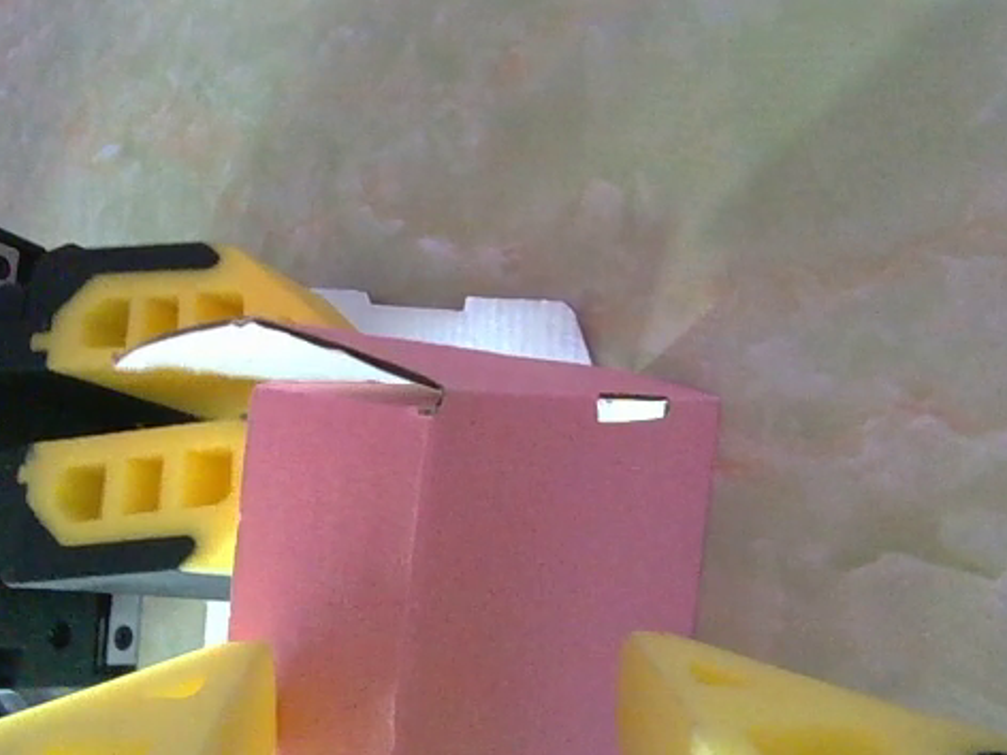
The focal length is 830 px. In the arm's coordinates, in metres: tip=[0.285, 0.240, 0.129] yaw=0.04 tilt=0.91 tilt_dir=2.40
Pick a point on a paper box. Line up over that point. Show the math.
Paper box: at (466, 519)
Where the gripper would land: (448, 676)
Gap right in the image ≈ 0.005 m
Gap up in the image ≈ 0.018 m
Image right, in the arm's axes = (cos(yaw), sin(yaw)) = (cos(0.04), sin(0.04)) = (0.999, 0.040)
Image up, in the arm's axes = (-sin(yaw), cos(yaw)) = (-0.040, 0.999)
Move = gap right × image right + gap up × image up = 0.005 × (0.999, 0.040) + 0.018 × (-0.040, 0.999) = (0.004, 0.018) m
Target = tip + move = (0.285, 0.240) + (0.004, 0.018) = (0.289, 0.258) m
Length of the move = √(0.004² + 0.018²) = 0.018 m
Lined up before the move (within 0.02 m)? 0.018 < 0.02, so yes
